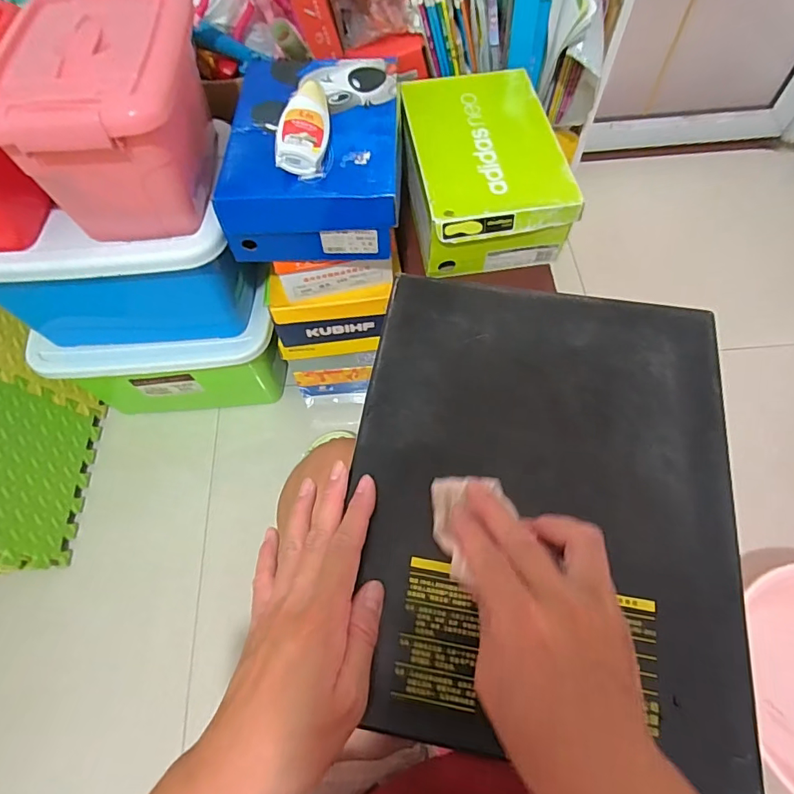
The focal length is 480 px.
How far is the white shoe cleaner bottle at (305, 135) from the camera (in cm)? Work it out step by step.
Opposite edges: (316, 81), (292, 174)
Physical size ≈ 11.5 cm
Size in the image = √((316 - 292)² + (174 - 81)²) = 96 px
Depth = focal length × physical size / size in the image = 480 × 11.5 / 96 = 57.5 cm
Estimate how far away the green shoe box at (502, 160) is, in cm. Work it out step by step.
Opposite edges: (489, 72), (488, 272)
Physical size ≈ 28.8 cm
Size in the image = √((489 - 488)² + (272 - 72)²) = 200 px
Depth = focal length × physical size / size in the image = 480 × 28.8 / 200 = 69.1 cm
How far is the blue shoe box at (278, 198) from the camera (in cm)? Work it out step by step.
Opposite edges: (308, 62), (308, 261)
Physical size ≈ 26.0 cm
Size in the image = 261 - 62 = 199 px
Depth = focal length × physical size / size in the image = 480 × 26.0 / 199 = 62.7 cm
